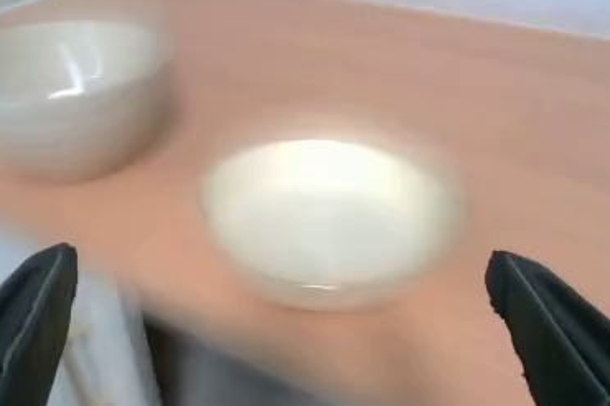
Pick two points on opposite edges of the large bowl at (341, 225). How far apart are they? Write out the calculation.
Real size ≈ 12.6 cm
Endpoints: (208, 225), (457, 225)
Apparent size = 457 − 208 = 249 px
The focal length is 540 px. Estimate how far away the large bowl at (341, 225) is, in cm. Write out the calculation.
Distance from the camera = focal length × real size / apparent size = 540 × 12.6 / 249 = 27.3 cm
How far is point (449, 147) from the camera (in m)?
0.333
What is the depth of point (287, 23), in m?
0.528
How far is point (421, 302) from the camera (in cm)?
23.3
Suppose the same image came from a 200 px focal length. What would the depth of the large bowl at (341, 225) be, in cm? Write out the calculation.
Distance from the camera = focal length × real size / apparent size = 200 × 12.6 / 249 = 10.1 cm
